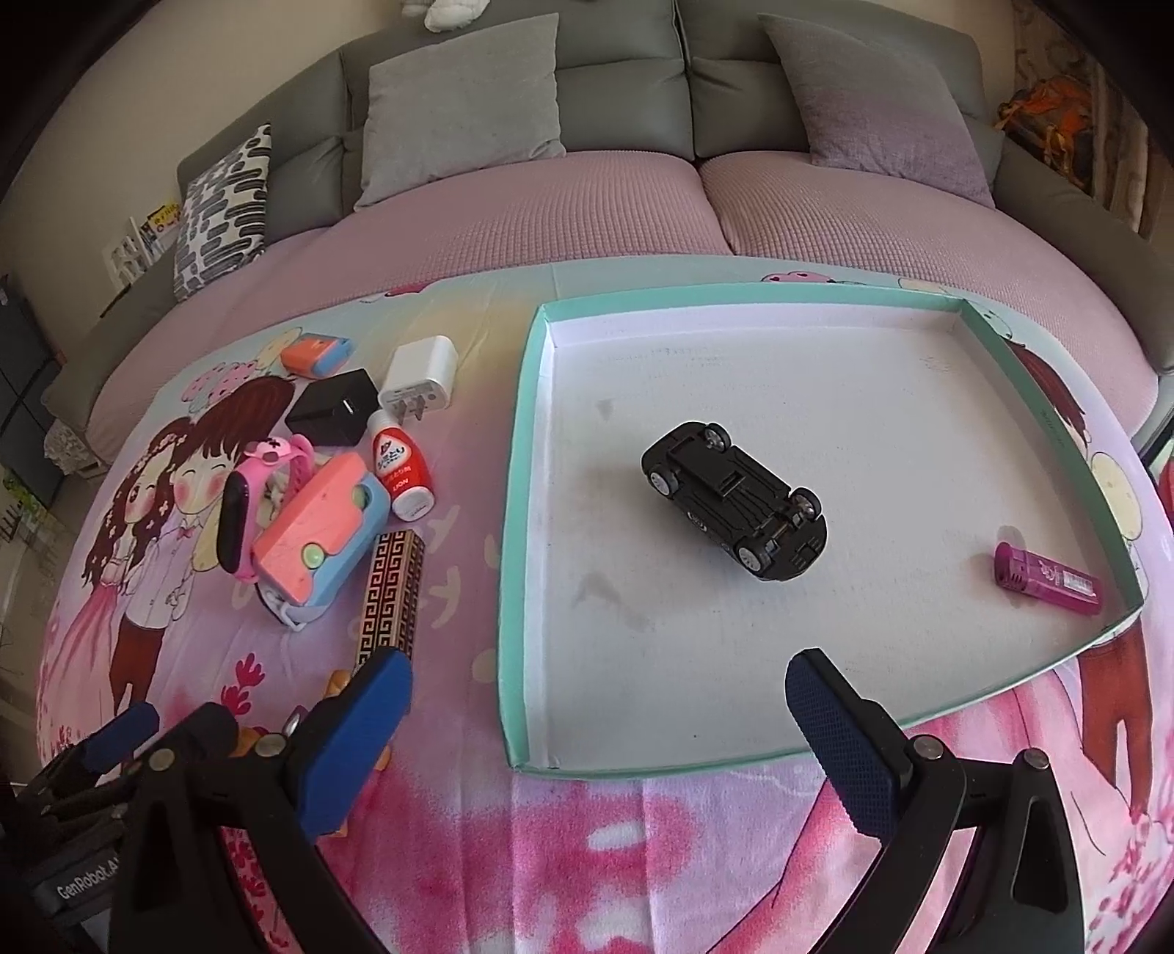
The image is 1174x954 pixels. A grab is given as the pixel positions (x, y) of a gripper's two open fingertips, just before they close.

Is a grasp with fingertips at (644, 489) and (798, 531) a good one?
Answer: No

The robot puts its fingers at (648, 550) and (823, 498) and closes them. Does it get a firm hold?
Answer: Yes

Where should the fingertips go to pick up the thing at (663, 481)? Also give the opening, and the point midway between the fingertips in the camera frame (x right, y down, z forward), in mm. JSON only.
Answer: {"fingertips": [[659, 558], [773, 467]], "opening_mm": 65, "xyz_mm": [50, -3, 174]}

